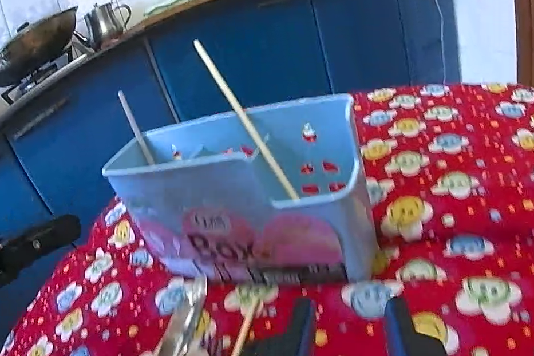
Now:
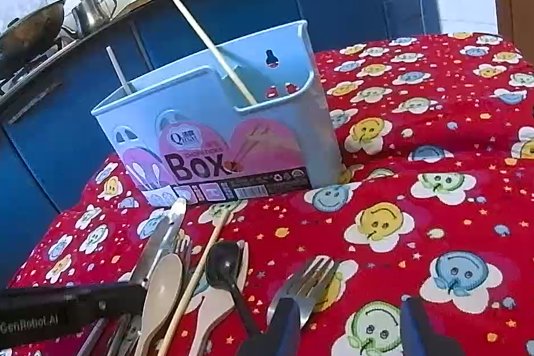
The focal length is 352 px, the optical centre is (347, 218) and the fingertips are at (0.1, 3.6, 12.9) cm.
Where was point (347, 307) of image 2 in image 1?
out of view
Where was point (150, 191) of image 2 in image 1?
[168, 259]
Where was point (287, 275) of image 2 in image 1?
out of view
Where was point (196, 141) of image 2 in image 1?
[223, 227]
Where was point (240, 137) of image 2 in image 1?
[275, 229]
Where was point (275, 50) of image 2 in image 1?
[312, 125]
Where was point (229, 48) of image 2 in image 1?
[260, 116]
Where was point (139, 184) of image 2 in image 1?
[157, 251]
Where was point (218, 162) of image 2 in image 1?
[248, 249]
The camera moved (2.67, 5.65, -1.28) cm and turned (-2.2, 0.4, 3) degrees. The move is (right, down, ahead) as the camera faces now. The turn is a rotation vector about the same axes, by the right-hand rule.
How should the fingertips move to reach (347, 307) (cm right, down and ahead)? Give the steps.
Same point in image 1: out of view, so can't triangulate
Depth by eye ~ 16.7 cm
Right of the camera = (x - centre x) * depth / focal length = (347 - 347) * 16.7 / 352 = 0.0 cm
Down from the camera = (y - centre y) * depth / focal length = (307 - 218) * 16.7 / 352 = 4.2 cm
Offset = (right, down, depth) - fingertips = (0.0, 4.2, 16.7) - (0.1, 3.6, 12.9) = (-0.1, 0.6, 3.8) cm
Between the fingers? no
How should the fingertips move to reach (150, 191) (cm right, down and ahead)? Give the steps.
Same point in image 1: (168, 259)
Lens distortion: too large to triangulate
Depth by eye ~ 27.8 cm
Right of the camera ~ -17.6 cm
Down from the camera ~ -2.5 cm
Offset = (right, down, depth) - fingertips = (-17.6, -2.5, 27.8) - (0.1, 3.6, 12.9) = (-17.7, -6.1, 14.9) cm
Between the fingers? no
